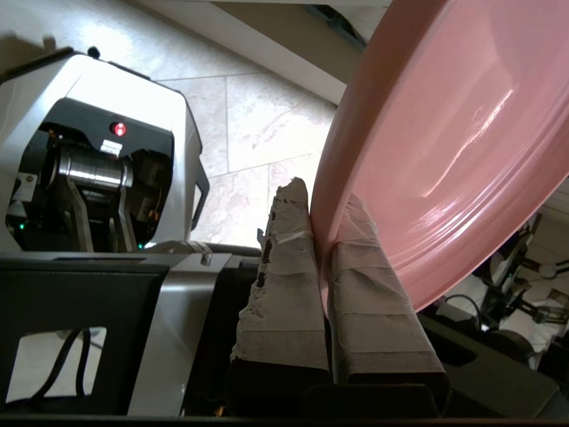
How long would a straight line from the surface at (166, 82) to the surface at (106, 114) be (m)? It's about 0.336 m.
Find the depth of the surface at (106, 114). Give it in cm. It's roughly 80.7 cm from the lens.
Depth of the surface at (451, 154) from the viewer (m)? 0.186 m.
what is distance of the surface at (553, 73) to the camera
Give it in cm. 17.8 cm from the camera.
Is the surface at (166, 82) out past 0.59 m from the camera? yes
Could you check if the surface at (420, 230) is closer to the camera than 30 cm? yes
